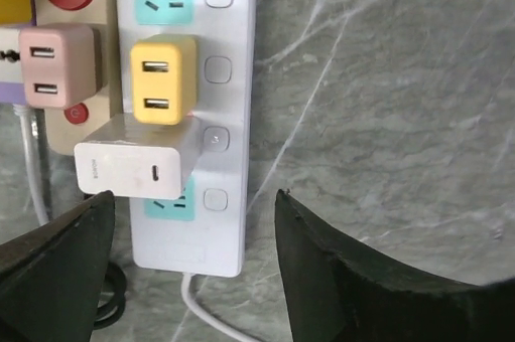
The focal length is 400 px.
How far must the fingertips go to be at the yellow plug at (163, 59) in mm? Tell me briefly.
The yellow plug at (163, 59) sits 74 millimetres from the gripper's fingertips.
How far must the fingertips go to be at the white power strip at (192, 234) in mm? Tell me briefly.
The white power strip at (192, 234) sits 125 millimetres from the gripper's fingertips.
How far must the fingertips go to be at the white charger in mm? Tell me briefly.
The white charger sits 57 millimetres from the gripper's fingertips.
